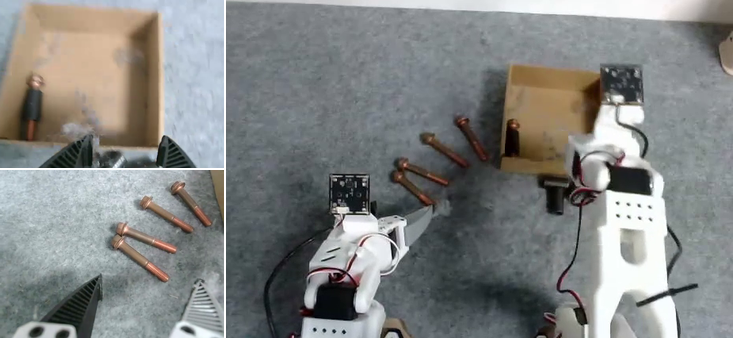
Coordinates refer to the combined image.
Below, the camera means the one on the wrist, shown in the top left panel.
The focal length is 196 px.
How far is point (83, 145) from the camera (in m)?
0.115
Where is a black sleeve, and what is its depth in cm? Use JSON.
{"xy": [32, 105], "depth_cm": 21.6}
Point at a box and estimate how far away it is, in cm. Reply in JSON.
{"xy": [154, 77], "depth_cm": 22.2}
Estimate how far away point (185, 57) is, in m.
0.269
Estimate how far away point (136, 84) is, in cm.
25.1
